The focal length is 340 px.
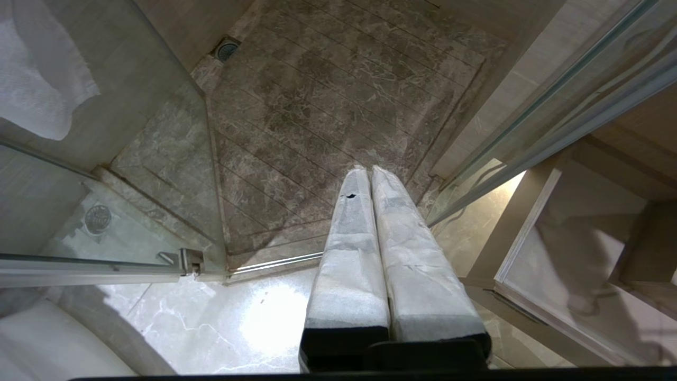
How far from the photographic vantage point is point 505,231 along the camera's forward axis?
658mm

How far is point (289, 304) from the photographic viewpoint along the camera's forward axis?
0.911 metres

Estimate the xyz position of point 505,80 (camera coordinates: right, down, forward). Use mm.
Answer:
(254, -180, 526)

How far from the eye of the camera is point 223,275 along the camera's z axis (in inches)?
32.51

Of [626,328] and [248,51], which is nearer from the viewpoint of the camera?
[626,328]

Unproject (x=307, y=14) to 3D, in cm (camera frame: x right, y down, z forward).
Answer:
(-10.2, -58.3, 110.1)

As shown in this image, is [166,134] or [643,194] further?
[166,134]

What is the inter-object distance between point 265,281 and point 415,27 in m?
0.898

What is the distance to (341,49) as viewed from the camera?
1069 mm

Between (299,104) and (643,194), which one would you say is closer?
(643,194)

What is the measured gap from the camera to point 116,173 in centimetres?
94.8

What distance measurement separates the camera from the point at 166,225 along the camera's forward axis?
0.906 meters

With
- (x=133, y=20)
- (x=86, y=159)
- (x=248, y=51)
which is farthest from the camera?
(x=248, y=51)

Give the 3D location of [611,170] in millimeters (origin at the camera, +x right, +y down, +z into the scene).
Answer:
(575, -55, 729)

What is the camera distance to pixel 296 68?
1.049 metres

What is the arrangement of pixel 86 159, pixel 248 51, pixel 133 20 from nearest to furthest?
pixel 133 20 → pixel 86 159 → pixel 248 51

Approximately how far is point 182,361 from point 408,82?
3.257 ft

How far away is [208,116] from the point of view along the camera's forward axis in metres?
1.007

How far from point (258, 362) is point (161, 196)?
1.680 feet

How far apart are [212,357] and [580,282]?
0.873 m

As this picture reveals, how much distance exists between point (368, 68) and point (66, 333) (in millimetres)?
1051

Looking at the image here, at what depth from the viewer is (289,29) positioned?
1.086m

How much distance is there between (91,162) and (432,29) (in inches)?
41.58
